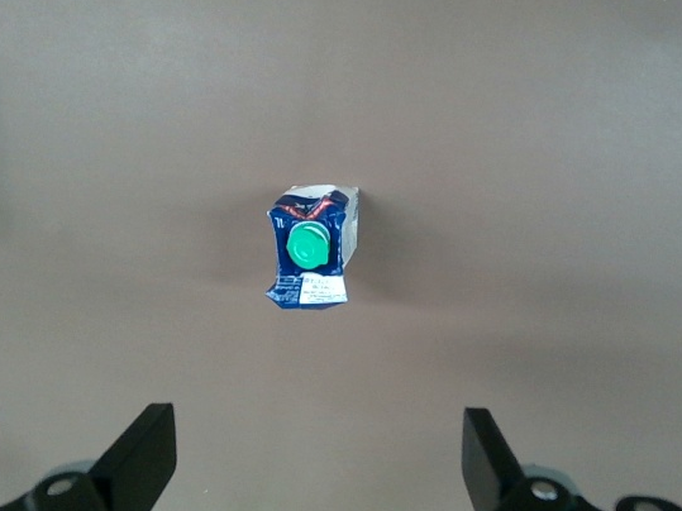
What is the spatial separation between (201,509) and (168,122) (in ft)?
1.62

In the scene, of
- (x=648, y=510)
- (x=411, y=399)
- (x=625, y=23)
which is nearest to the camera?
(x=648, y=510)

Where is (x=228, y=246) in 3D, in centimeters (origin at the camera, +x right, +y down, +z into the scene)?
(-13.0, -1.1, 57.0)

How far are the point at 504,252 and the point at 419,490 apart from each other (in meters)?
0.32

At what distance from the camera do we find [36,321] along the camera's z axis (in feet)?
2.00

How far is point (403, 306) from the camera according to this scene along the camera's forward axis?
57.1 centimetres

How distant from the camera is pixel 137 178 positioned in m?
0.56

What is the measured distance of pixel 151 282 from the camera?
1.926 feet

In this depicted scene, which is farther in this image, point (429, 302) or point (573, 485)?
point (573, 485)

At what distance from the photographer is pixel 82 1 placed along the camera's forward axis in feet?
1.71

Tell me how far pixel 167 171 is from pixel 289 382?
28.7 cm

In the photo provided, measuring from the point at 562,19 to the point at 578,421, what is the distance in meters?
0.46

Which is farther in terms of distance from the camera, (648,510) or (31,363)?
(31,363)

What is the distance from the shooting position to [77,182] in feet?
1.86

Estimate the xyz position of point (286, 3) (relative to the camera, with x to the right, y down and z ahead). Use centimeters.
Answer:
(-5.7, -26.5, 50.6)

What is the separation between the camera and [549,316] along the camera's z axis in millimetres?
561

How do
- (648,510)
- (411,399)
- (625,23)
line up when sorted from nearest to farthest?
(648,510), (625,23), (411,399)

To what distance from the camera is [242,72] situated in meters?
0.53

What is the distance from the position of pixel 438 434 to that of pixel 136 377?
38.1 centimetres

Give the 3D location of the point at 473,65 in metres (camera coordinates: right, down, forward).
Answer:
(0.140, -0.201, 0.506)

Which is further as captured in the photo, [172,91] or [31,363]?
[31,363]

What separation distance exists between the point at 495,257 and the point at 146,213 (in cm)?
40.3

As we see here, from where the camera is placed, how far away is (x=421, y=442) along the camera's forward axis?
1.997ft
